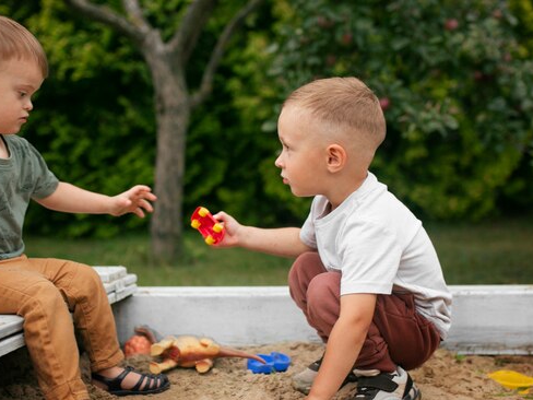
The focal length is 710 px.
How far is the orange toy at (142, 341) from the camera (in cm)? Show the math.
Edge pixels: (147, 326), (126, 357)
Real span ≈ 13.6 cm
Span in the image = √((147 - 126)² + (357 - 326)²) = 37 px
Distance from the camera = focal length · real span / span in the image = 710 · 13.6 / 37 = 261.0 cm
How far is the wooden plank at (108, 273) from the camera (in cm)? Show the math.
Edge pixels: (94, 270), (126, 269)
Real span ≈ 11.8 cm
Span in the image = √((126 - 94)² + (270 - 269)²) = 32 px
Distance from the camera = focal length · real span / span in the image = 710 · 11.8 / 32 = 261.8 cm
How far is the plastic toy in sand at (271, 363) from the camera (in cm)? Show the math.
Edge pixels: (246, 366), (290, 359)
Real span ≈ 15.2 cm
Span in the image = √((290 - 246)² + (366 - 359)²) = 45 px
Distance from the camera = focal length · real span / span in the image = 710 · 15.2 / 45 = 239.8 cm
